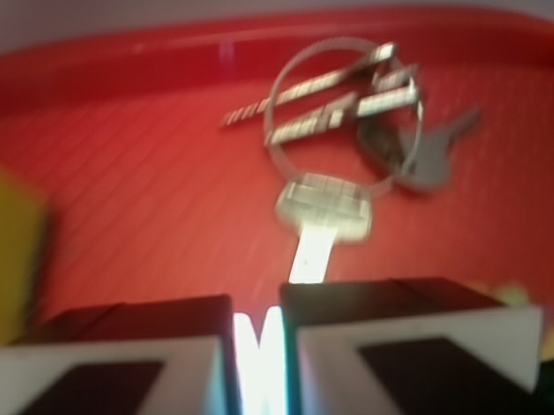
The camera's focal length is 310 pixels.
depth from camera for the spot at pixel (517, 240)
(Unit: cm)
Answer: It's 10.6 centimeters away.
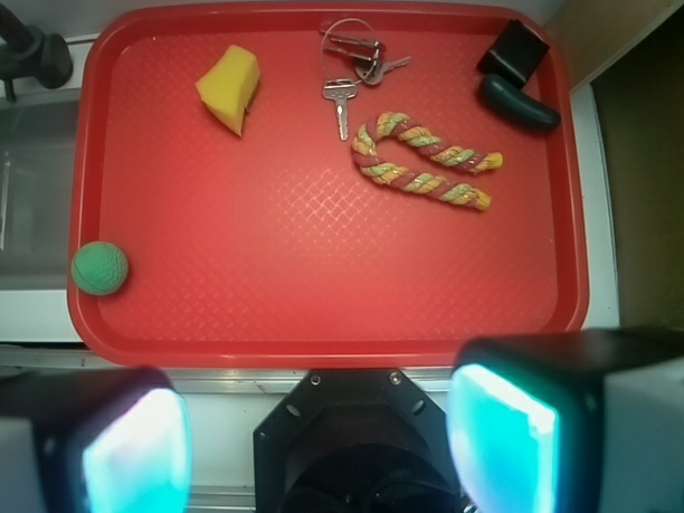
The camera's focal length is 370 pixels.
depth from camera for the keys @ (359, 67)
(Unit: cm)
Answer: It's 31.6 centimeters away.
